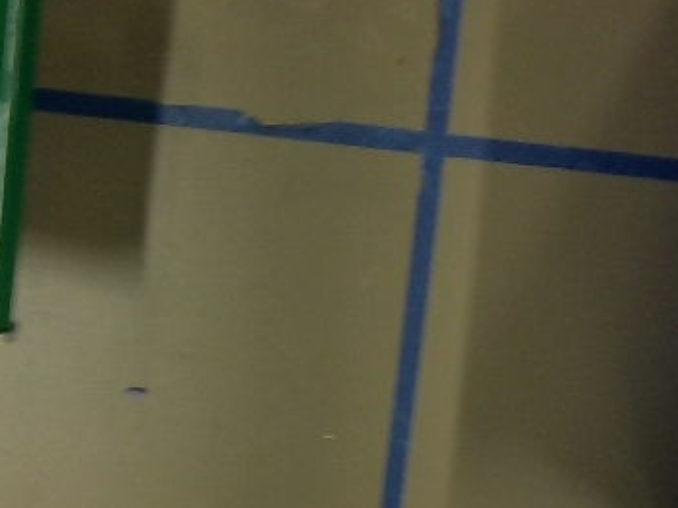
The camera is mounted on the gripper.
> How far away from the viewer does pixel column 100, row 236 sit? Measure in meters.
0.413
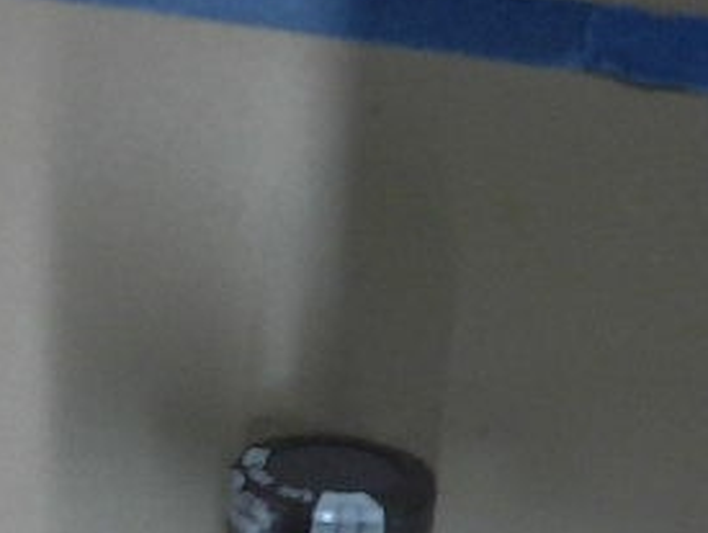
> How far away from the viewer does pixel column 498, row 444 sit? Measure in meters.
0.182
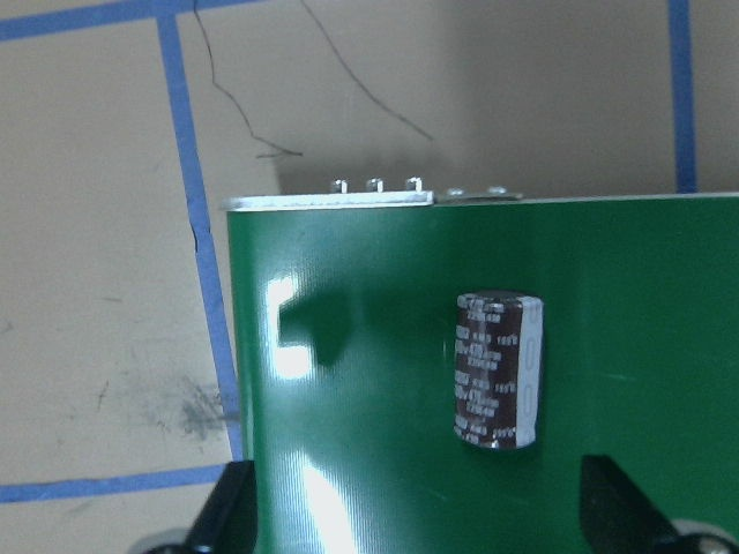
> How far away from the viewer does pixel column 482, row 210 sit? Measure in meters.
0.201
